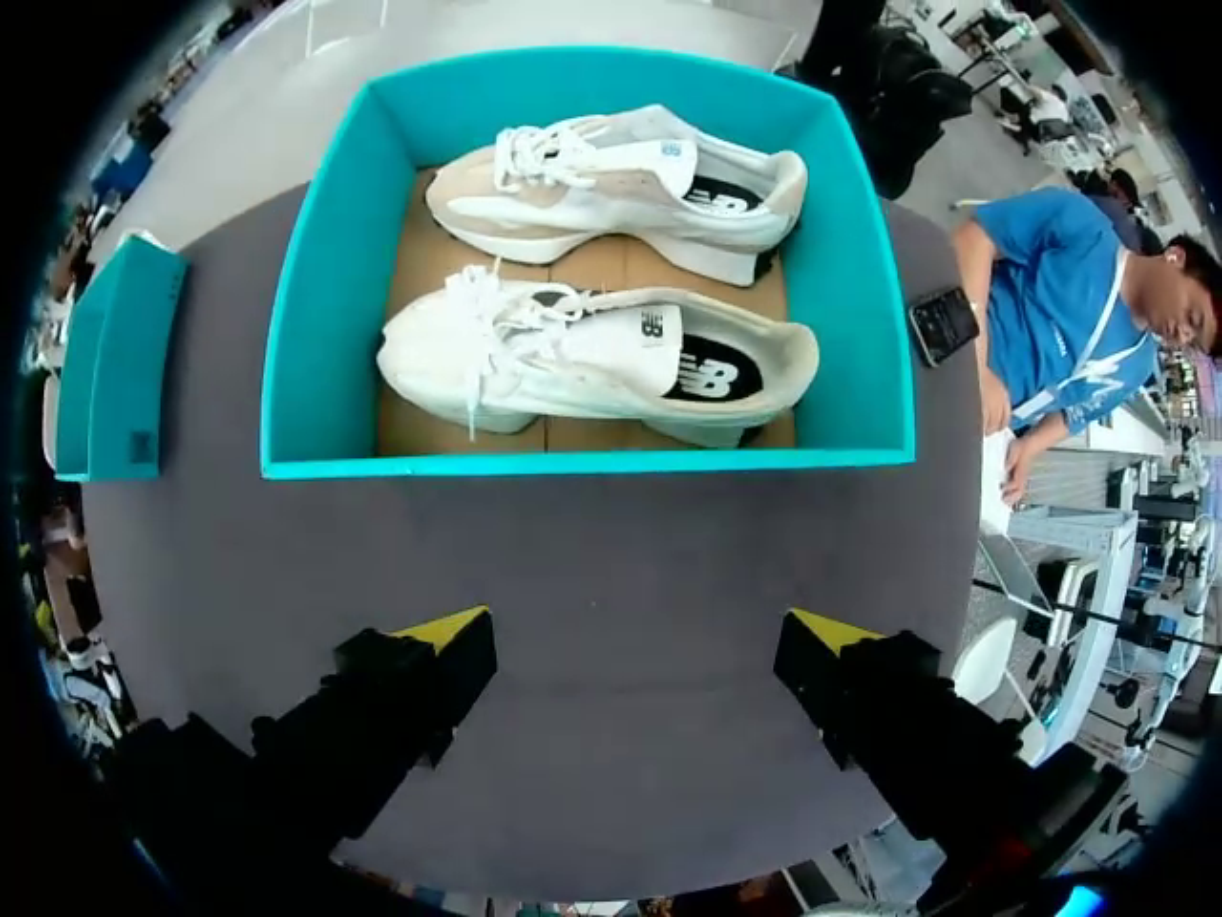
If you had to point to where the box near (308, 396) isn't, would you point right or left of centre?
right
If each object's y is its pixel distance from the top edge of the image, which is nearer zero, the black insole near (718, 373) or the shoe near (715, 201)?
the shoe
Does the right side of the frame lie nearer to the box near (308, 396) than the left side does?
no
